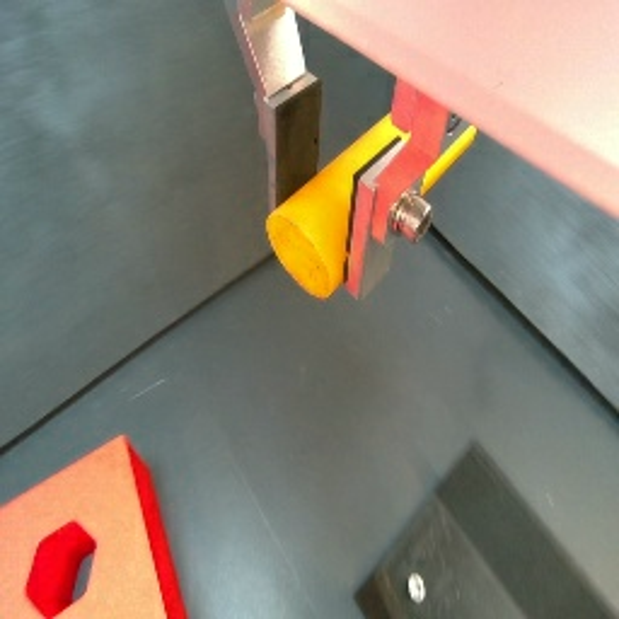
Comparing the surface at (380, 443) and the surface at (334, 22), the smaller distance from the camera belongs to the surface at (334, 22).
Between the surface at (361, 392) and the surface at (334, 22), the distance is 244 mm.
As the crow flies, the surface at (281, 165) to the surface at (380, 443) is 199 mm.
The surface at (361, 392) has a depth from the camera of 303 mm.
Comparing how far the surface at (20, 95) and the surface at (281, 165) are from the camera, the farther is the surface at (20, 95).
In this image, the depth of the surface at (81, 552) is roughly 232 mm.
